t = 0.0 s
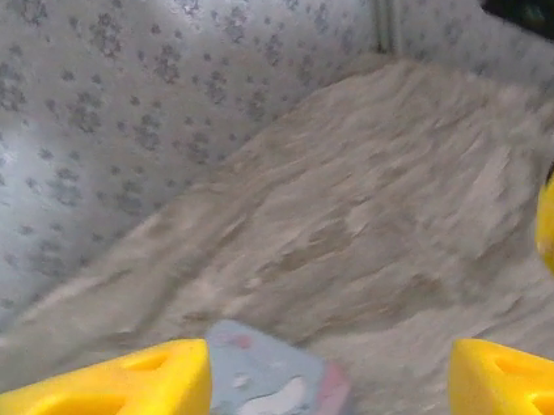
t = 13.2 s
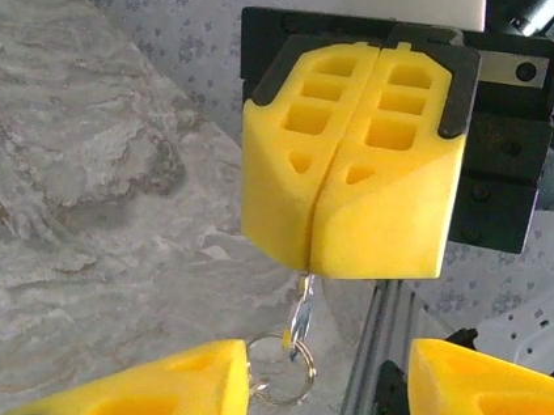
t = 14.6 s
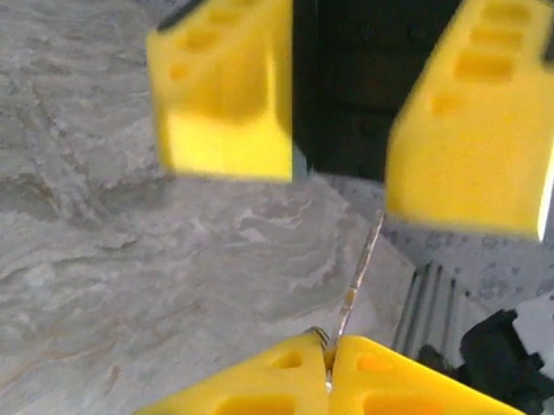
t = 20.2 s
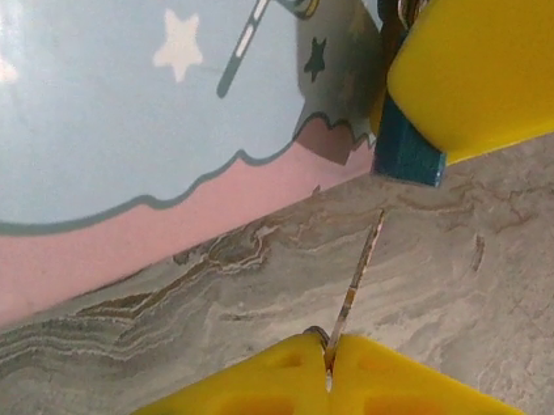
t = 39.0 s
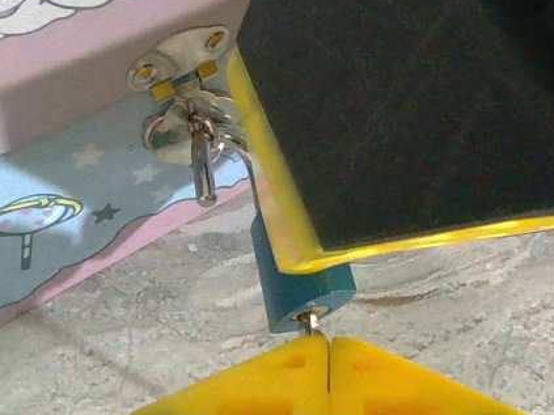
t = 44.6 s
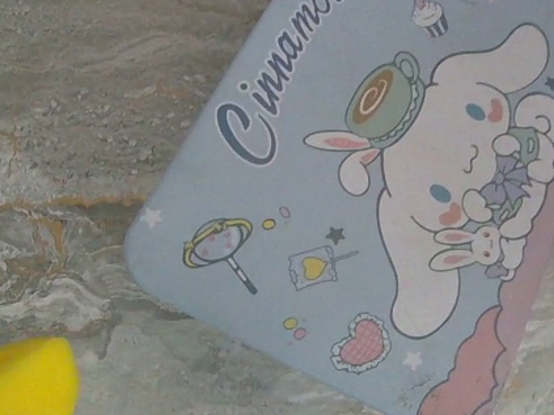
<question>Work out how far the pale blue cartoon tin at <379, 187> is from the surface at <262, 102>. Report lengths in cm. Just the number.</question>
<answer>4.8</answer>
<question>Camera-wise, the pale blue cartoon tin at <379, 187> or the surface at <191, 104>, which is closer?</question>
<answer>pale blue cartoon tin at <379, 187></answer>
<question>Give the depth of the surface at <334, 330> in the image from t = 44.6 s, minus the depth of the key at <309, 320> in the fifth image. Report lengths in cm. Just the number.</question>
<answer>6.1</answer>
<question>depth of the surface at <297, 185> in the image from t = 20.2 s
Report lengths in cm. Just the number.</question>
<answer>8.7</answer>
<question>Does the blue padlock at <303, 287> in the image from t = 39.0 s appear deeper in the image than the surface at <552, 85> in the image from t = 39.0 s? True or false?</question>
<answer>true</answer>
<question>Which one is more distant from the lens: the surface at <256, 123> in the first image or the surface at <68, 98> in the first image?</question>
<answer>surface at <256, 123> in the first image</answer>
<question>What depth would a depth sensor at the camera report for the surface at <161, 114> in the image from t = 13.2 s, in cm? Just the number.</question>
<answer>68.3</answer>
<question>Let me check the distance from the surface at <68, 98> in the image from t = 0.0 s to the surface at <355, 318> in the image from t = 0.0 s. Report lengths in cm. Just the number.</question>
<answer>37.9</answer>
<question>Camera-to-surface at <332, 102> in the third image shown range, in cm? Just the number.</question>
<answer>16.6</answer>
